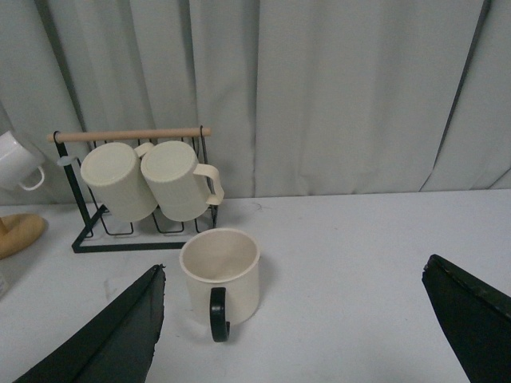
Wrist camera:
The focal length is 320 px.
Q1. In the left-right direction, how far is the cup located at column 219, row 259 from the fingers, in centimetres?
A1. 5.9 cm left

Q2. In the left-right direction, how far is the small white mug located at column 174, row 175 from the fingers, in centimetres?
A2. 11.4 cm left

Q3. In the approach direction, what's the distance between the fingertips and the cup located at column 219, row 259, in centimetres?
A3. 25.7 cm

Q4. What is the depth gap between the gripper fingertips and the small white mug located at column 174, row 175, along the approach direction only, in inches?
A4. 11.5 in

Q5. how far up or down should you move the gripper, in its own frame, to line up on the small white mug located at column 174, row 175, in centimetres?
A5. 11.3 cm down

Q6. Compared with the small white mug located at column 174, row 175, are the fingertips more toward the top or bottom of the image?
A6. bottom

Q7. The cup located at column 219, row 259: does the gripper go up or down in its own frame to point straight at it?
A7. down

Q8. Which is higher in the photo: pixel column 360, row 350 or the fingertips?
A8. the fingertips

